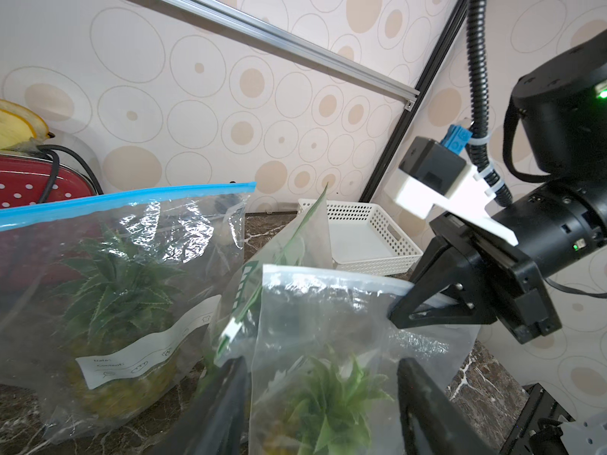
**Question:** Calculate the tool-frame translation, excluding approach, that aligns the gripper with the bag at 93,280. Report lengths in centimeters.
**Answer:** It's 17.8 cm to the left and 3.8 cm down in the gripper's frame.

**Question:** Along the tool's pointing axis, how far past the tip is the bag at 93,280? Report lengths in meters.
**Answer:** 0.099 m in the pointing direction.

